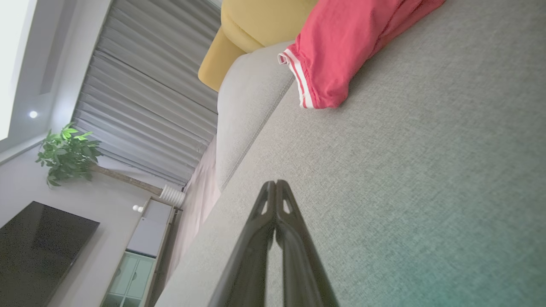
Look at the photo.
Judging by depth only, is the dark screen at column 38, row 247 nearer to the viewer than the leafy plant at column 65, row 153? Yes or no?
yes

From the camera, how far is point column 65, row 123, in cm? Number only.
314.8

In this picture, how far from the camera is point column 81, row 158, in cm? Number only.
277.4

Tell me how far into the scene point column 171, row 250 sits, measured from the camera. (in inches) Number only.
100.6

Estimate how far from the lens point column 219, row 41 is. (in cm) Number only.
237.7

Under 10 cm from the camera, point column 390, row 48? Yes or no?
no

